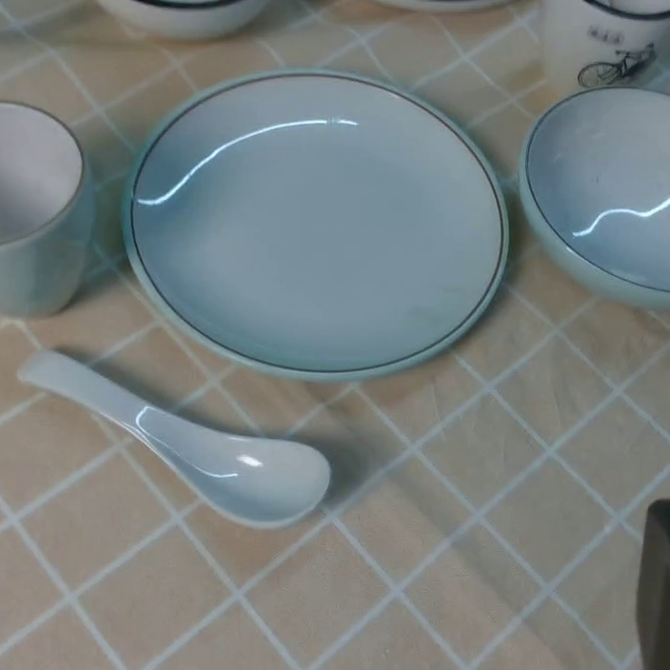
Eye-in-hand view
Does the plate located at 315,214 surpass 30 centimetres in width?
No.
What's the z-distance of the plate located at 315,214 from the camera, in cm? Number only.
42.1
